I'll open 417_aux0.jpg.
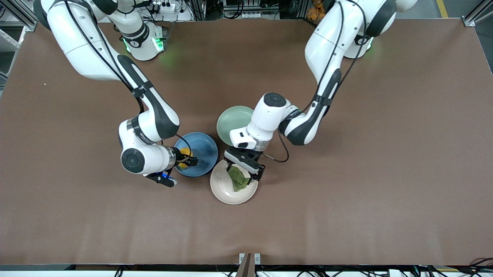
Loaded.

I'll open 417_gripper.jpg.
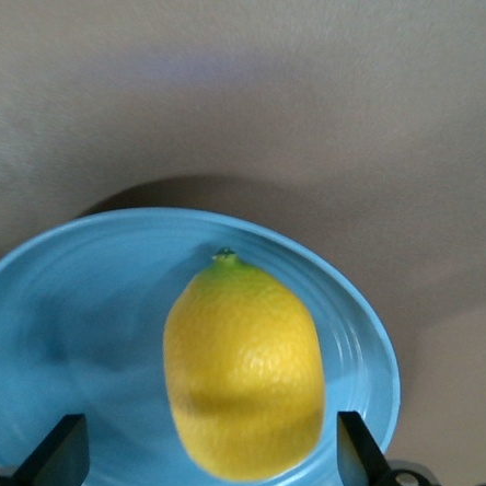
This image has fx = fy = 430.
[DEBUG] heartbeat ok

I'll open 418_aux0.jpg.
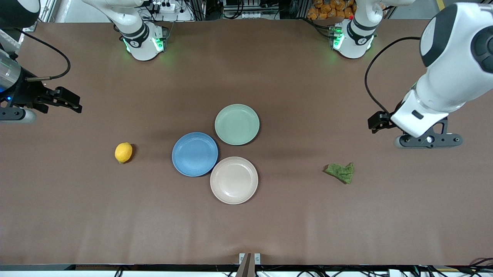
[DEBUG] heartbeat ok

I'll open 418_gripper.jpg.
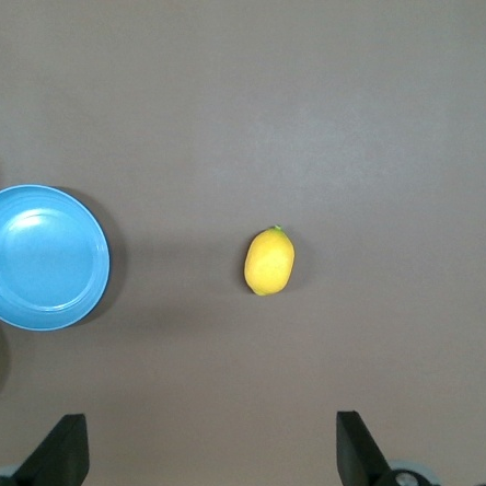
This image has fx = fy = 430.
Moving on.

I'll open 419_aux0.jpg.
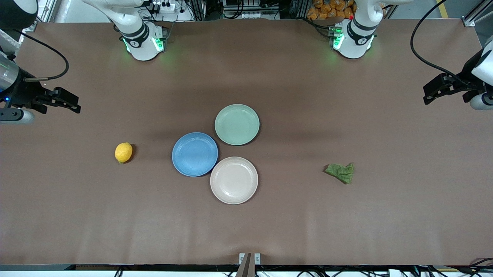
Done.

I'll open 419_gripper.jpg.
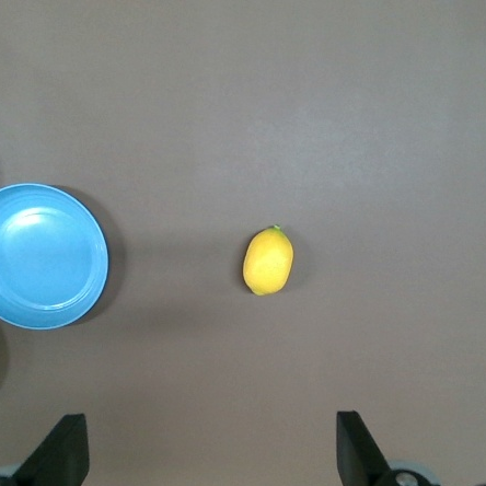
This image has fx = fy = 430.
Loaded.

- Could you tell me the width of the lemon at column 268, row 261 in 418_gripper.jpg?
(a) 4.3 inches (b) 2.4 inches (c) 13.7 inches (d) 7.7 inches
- b
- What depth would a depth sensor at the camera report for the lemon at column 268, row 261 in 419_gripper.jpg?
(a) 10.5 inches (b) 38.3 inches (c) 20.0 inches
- c
